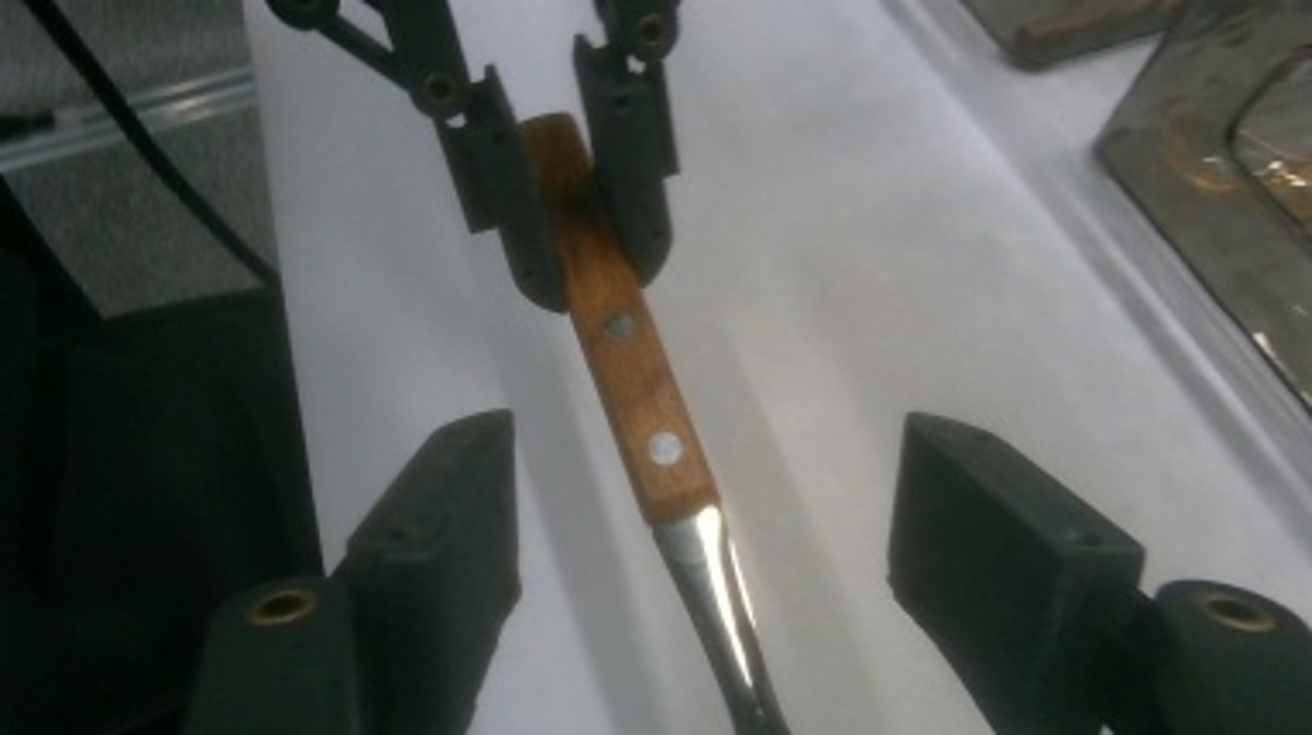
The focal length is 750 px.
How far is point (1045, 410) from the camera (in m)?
0.192
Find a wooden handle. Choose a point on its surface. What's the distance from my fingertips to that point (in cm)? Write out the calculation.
Where the fingertips would meet: at (696, 456), depth ~ 11.2 cm
Wooden handle: at (671, 479), depth ~ 12.5 cm
Ahead = object depth - fingertip depth = 12.5 - 11.2 = 1.3 cm
Right of the fingertips ~ -0.3 cm
Down from the fingertips ~ 0.5 cm
Total distance = sqrt(ahead**2 + right**2 + down**2) = sqrt(1.3**2 + (-0.3)**2 + 0.5**2) = 1.4 cm
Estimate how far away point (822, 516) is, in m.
0.181
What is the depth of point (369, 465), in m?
0.189
